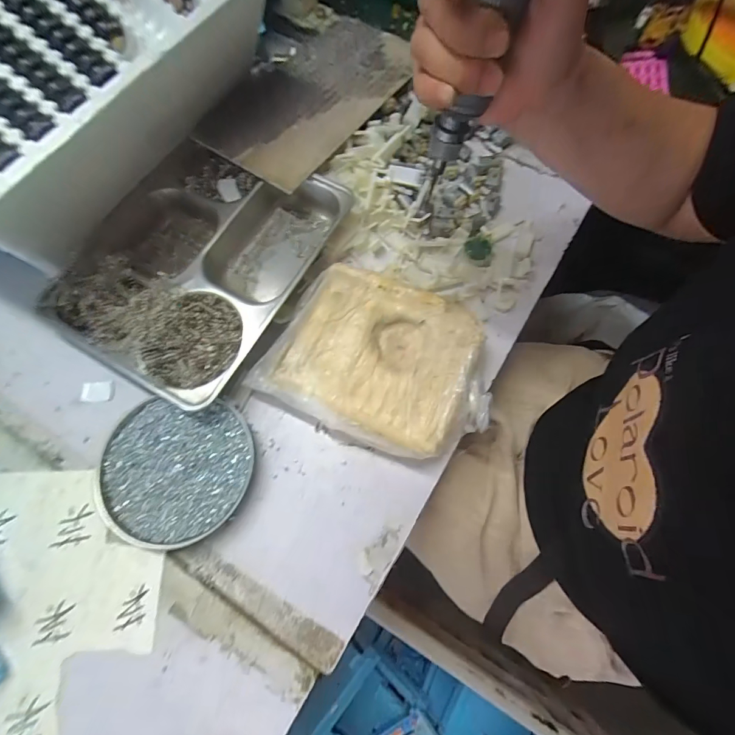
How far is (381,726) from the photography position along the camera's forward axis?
61.1 cm

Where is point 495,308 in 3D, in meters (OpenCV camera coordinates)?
(0.141, -0.065, 0.413)

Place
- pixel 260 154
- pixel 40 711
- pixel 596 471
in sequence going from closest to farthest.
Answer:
1. pixel 596 471
2. pixel 40 711
3. pixel 260 154

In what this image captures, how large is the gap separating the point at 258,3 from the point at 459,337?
388 millimetres

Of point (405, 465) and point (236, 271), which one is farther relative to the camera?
point (236, 271)

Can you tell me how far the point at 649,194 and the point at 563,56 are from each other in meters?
0.17

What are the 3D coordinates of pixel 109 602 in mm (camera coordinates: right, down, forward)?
(-219, 200, 332)

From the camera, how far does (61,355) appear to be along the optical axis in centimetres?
41.1

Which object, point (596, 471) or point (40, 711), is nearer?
point (596, 471)

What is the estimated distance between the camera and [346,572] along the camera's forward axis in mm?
345

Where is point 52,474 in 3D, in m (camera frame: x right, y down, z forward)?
(-0.292, 0.099, 0.364)

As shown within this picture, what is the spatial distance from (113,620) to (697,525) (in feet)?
1.40

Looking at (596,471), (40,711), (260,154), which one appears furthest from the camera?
(260,154)

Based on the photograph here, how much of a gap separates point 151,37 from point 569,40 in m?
0.33

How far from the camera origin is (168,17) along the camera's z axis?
1.058 ft

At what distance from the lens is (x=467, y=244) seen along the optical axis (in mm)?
426

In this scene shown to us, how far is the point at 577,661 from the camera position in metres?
0.38

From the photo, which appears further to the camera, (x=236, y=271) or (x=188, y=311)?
(x=236, y=271)

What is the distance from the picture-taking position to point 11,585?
339 mm

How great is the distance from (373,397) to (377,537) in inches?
5.02

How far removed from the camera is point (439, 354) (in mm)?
376

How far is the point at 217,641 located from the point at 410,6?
0.81 m

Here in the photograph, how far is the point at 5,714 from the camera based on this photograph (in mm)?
313
